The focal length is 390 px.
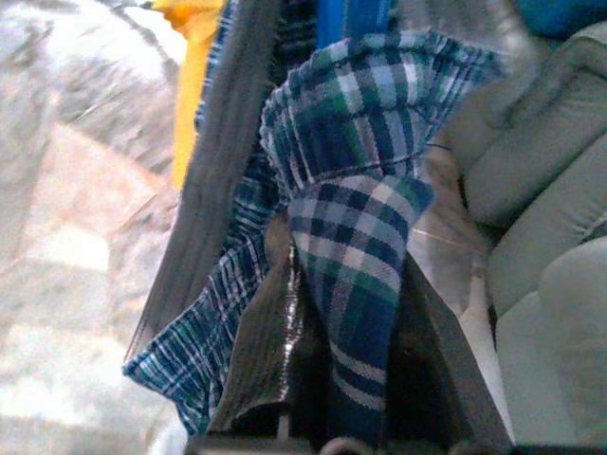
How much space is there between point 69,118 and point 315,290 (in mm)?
1136

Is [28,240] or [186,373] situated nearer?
[186,373]

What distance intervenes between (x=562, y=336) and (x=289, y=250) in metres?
0.721

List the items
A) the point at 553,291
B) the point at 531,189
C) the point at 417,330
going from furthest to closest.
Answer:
1. the point at 531,189
2. the point at 553,291
3. the point at 417,330

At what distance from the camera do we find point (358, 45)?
0.216ft

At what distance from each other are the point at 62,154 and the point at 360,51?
41.13 inches

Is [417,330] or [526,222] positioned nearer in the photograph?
[417,330]

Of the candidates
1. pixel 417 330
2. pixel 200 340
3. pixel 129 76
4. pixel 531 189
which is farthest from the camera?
pixel 129 76

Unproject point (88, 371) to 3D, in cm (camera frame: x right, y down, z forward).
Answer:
(-38.6, 26.3, 68.8)

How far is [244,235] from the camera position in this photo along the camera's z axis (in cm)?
13.5

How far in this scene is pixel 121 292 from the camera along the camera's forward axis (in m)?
0.775

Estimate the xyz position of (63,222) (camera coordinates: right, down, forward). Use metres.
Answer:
(-0.521, -0.003, 0.830)

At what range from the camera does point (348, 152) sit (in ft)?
0.218

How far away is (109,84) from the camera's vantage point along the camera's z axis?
3.537 ft

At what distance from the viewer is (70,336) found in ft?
2.339

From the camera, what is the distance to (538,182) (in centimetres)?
83.8

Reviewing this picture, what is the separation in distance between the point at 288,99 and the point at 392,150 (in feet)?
0.072

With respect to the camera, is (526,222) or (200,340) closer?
(200,340)

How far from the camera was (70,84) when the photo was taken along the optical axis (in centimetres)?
104.6

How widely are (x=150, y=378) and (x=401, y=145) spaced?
11.3cm

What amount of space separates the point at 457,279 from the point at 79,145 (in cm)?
99.1

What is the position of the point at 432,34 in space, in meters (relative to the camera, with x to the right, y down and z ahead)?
(0.023, -0.034, 0.070)

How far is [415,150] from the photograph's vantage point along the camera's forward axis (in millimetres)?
70
